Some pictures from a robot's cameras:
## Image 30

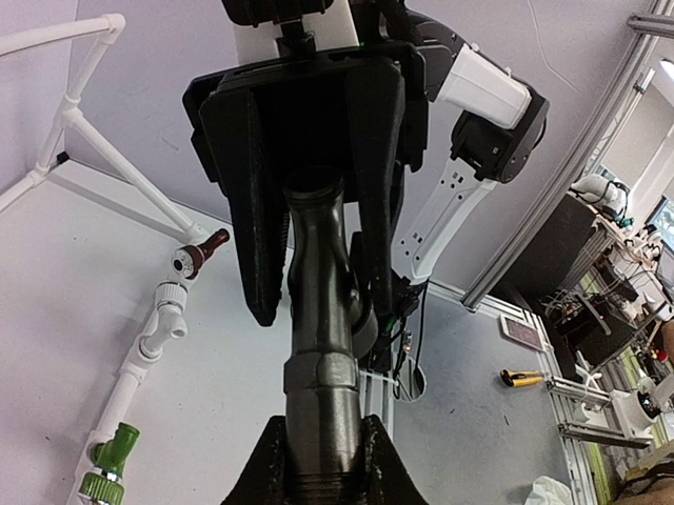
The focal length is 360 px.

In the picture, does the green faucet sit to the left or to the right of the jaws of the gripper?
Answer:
left
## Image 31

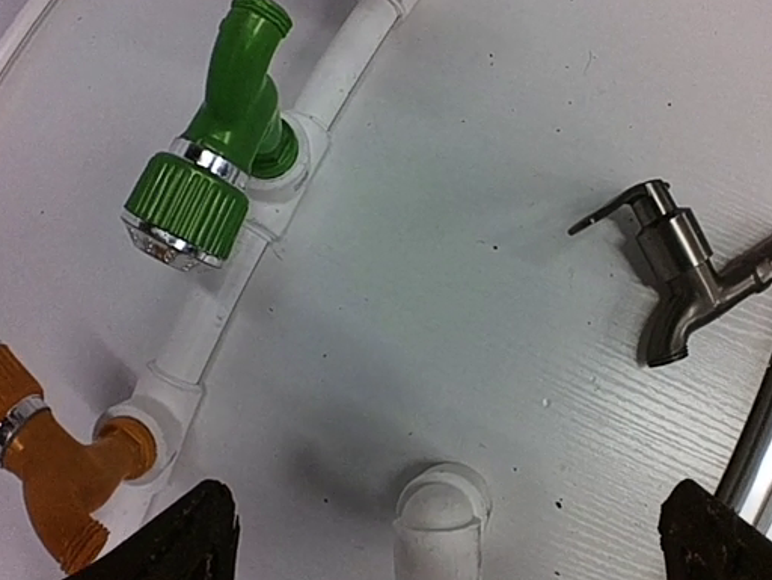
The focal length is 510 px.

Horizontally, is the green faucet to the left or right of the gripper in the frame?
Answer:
left
